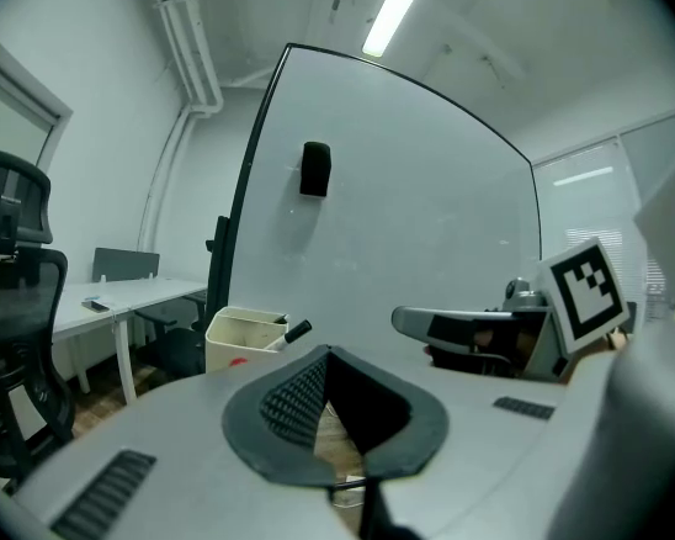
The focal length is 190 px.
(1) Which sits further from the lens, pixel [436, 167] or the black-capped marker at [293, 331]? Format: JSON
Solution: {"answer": "pixel [436, 167]"}
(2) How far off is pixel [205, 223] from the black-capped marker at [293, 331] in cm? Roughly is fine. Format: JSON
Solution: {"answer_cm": 203}
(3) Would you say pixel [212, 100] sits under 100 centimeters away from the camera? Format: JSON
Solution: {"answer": false}
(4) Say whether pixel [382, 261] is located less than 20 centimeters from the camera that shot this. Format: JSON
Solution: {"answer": false}
